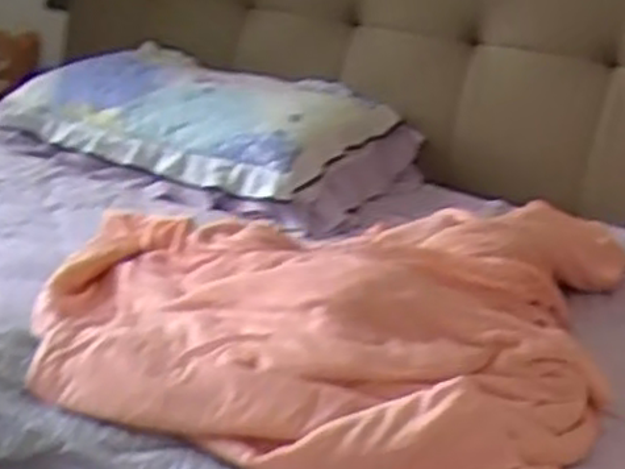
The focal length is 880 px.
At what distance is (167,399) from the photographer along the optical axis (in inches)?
33.93

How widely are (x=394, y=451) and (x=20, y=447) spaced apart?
36.0 cm

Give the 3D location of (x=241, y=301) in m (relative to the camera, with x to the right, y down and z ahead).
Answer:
(-0.087, 0.081, 1.064)

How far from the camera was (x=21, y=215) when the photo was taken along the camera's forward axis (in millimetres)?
1498

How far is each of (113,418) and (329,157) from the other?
1.080 metres

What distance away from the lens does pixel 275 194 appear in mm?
1645

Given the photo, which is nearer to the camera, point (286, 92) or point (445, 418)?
point (445, 418)

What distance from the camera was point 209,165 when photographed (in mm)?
1679

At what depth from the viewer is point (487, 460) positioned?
889 millimetres

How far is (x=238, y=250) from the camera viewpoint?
3.955 feet

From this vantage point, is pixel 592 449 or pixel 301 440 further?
pixel 592 449

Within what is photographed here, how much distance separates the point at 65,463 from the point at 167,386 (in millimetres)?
131

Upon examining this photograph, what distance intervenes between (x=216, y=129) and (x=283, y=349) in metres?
0.855

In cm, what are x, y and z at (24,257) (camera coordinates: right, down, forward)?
(-44.6, 3.5, 133.1)

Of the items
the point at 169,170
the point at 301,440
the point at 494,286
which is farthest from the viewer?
the point at 169,170

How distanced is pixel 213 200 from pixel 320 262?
674mm

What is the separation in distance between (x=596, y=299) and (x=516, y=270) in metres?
0.394

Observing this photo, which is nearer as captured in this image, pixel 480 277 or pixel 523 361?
pixel 523 361

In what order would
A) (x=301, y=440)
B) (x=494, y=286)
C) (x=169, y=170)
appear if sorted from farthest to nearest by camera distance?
(x=169, y=170)
(x=494, y=286)
(x=301, y=440)

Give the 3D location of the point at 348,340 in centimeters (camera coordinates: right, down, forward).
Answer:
(3.9, 11.7, 96.9)

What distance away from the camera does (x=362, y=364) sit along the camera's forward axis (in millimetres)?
944

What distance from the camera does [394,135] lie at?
6.514ft

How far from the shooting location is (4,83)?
2.570 meters
